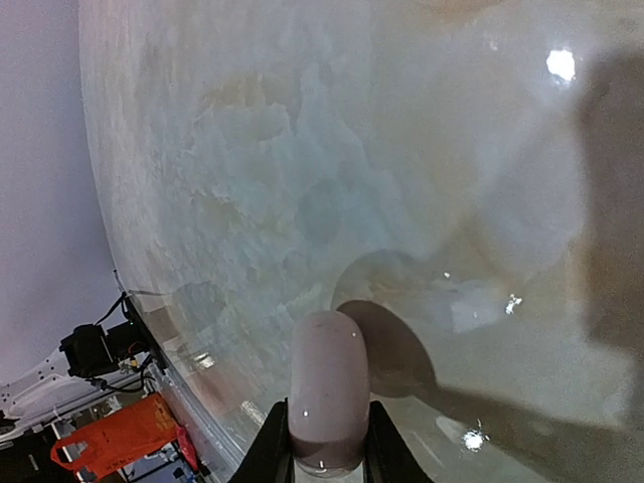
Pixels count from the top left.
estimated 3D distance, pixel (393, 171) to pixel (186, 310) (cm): 23.6
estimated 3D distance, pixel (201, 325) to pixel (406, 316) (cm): 19.4
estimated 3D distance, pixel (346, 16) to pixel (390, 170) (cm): 4.2
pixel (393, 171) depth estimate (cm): 8.1
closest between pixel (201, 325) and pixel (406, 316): pixel (406, 316)
